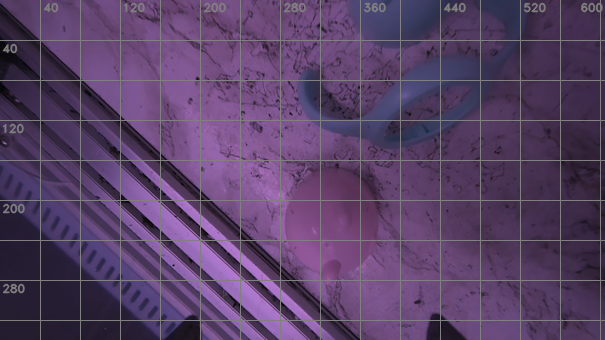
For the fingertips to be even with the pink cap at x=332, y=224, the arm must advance 6.9 cm.
